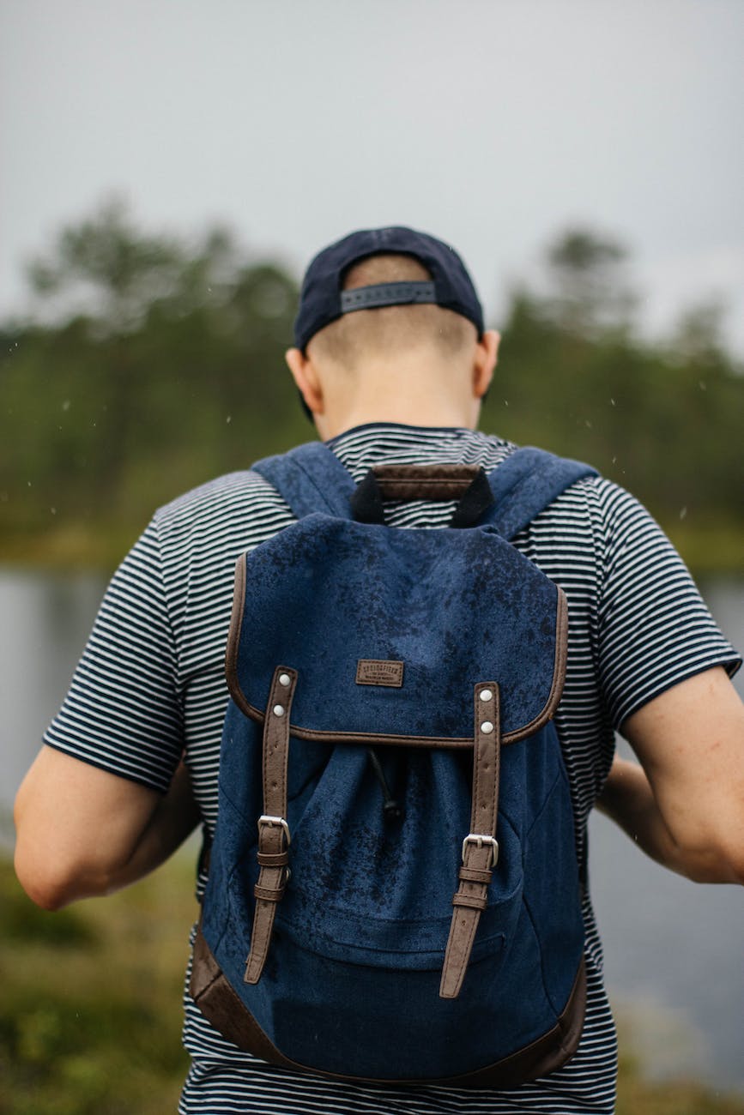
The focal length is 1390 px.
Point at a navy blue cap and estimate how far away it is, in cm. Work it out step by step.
Pixel: (395, 293)
Edges: (301, 291), (466, 271)
Apparent size = sqrt((466 - 301)^2 + (291 - 271)^2) = 166 px
Actual size ≈ 14.7 cm
Distance = focal length * actual size / apparent size = 1390 * 14.7 / 166 = 123.1 cm
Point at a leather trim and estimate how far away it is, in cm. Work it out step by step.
Pixel: (484, 1077)
Edges: (196, 1003), (571, 1054)
Apparent size = sqrt((571 - 196)^2 + (1054 - 1003)^2) = 378 px
Actual size ≈ 28.4 cm
Distance = focal length * actual size / apparent size = 1390 * 28.4 / 378 = 104.4 cm
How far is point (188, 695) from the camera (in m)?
1.108
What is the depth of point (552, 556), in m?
1.062
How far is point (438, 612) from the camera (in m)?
0.994
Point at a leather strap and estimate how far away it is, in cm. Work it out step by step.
Pixel: (272, 820)
Edges: (257, 982), (283, 665)
Apparent size = sqrt((283 - 257)^2 + (982 - 665)^2) = 318 px
Actual size ≈ 22.4 cm
Distance = focal length * actual size / apparent size = 1390 * 22.4 / 318 = 97.9 cm
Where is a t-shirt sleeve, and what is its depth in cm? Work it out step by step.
Pixel: (126, 679)
Edges: (119, 775), (153, 521)
Apparent size = sqrt((153 - 119)^2 + (775 - 521)^2) = 256 px
Actual size ≈ 20.3 cm
Distance = focal length * actual size / apparent size = 1390 * 20.3 / 256 = 110.2 cm
